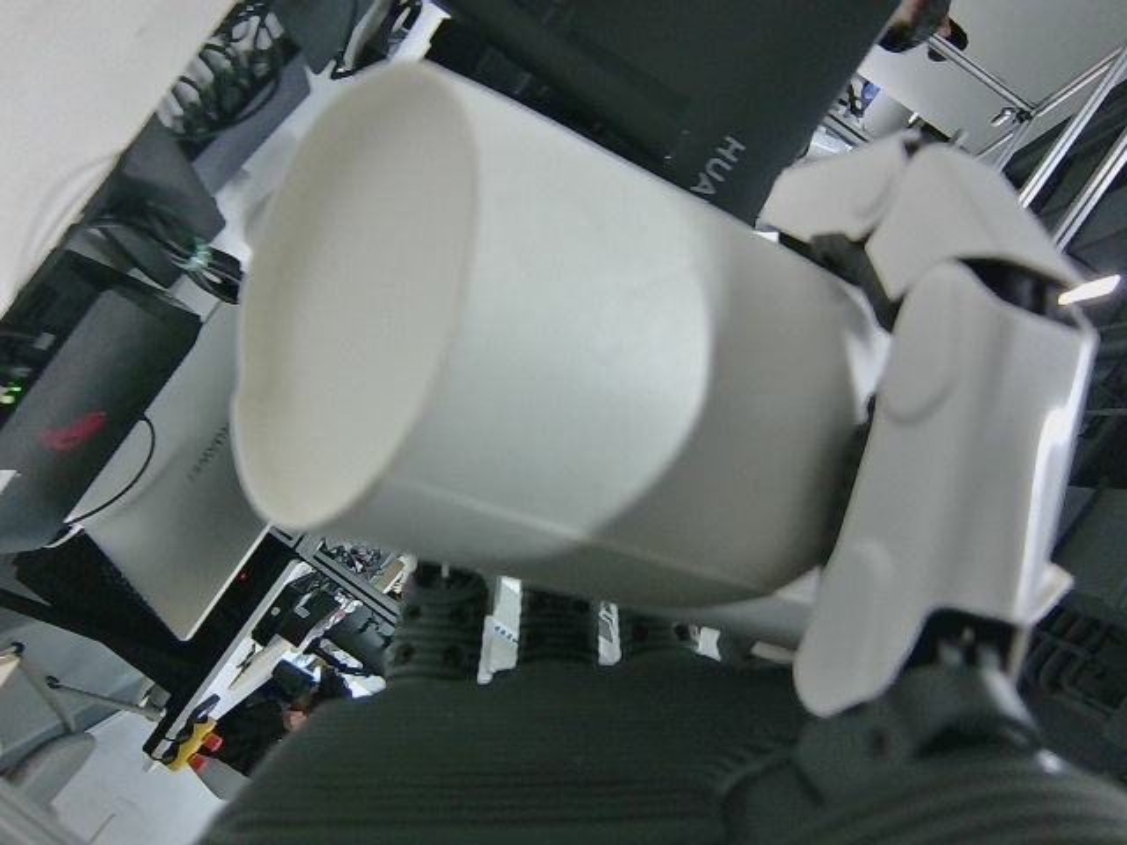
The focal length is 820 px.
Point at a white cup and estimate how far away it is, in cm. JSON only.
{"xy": [530, 365], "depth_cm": 8.9}
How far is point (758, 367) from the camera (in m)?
0.101
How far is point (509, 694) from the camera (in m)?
0.103
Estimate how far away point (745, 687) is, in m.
0.103
